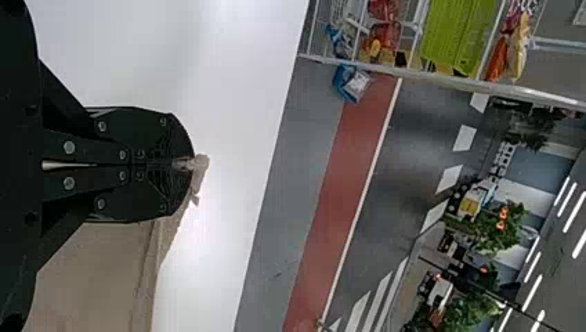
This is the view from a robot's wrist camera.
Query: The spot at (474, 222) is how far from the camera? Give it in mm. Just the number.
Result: 7961
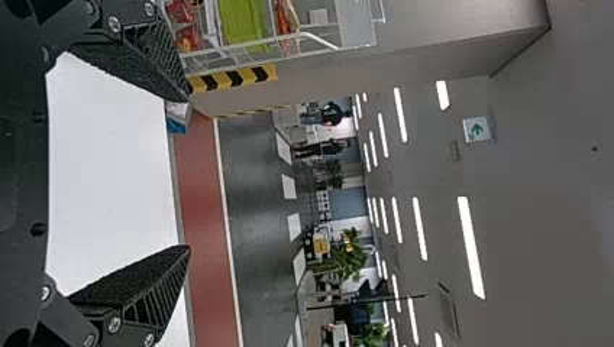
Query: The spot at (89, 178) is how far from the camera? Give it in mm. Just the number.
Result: 388
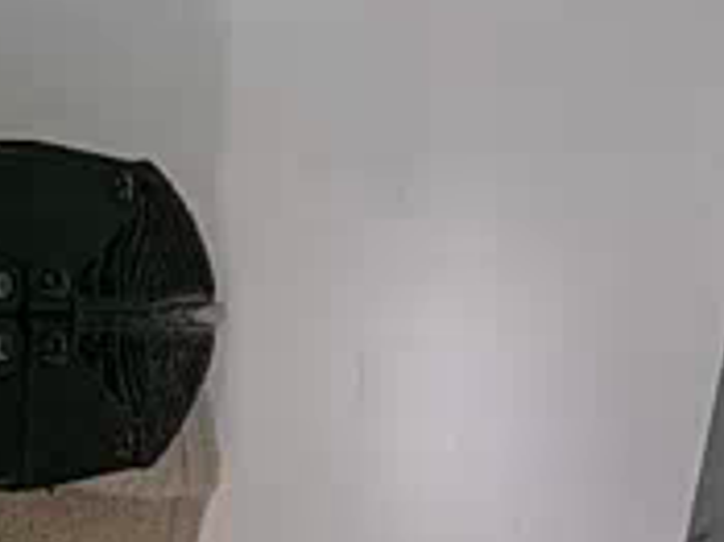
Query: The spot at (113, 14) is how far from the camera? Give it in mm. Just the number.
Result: 241
